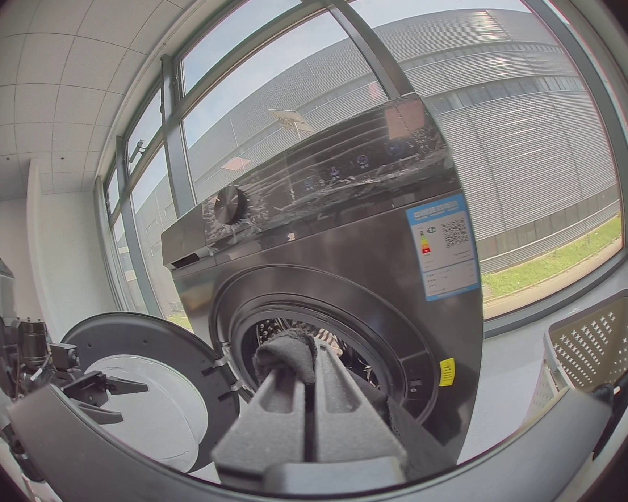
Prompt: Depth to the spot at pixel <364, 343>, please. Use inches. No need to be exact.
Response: 10

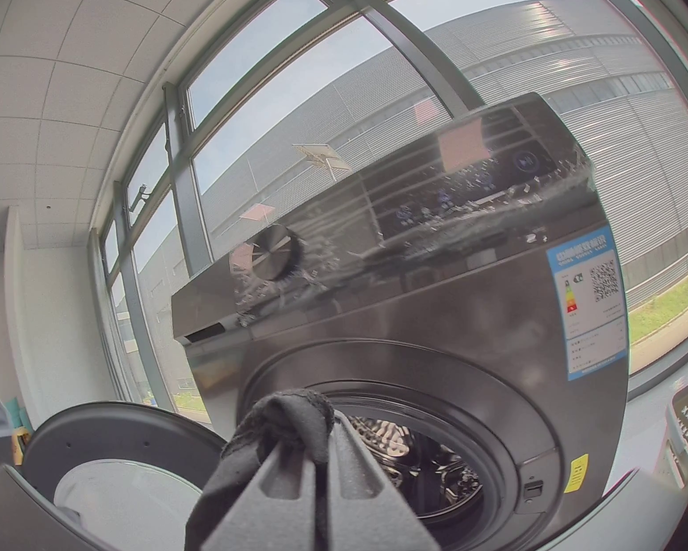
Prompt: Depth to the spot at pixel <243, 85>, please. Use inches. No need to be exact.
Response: 41

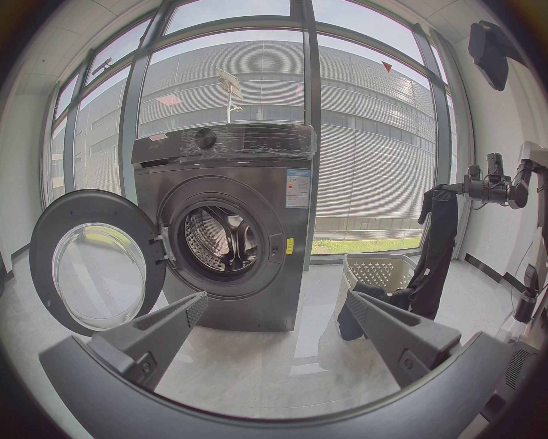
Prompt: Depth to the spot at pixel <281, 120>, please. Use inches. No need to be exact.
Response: 37

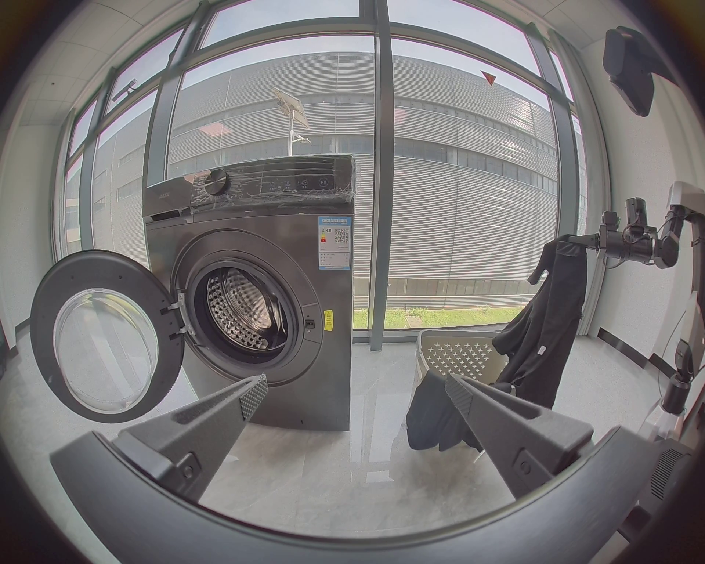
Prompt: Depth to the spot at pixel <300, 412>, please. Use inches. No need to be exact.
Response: 21

